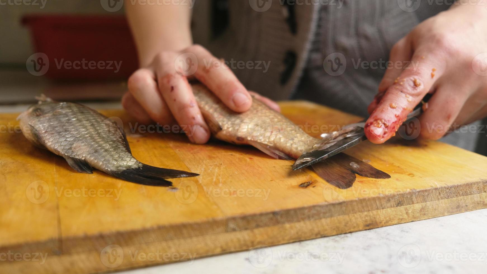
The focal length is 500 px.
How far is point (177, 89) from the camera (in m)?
0.503
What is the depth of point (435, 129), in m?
0.504
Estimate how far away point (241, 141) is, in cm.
48.0
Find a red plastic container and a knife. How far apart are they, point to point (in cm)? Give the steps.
Red plastic container: pixel (84, 45), depth ≈ 105.0 cm
Knife: pixel (343, 141), depth ≈ 44.8 cm
Offset across the image ≈ 46.3 cm
Depth offset = 105.0 − 44.8 = 60.2 cm
Total distance = √(offset across the image² + depth offset²) = √(46.3² + 60.2²) = 75.9 cm
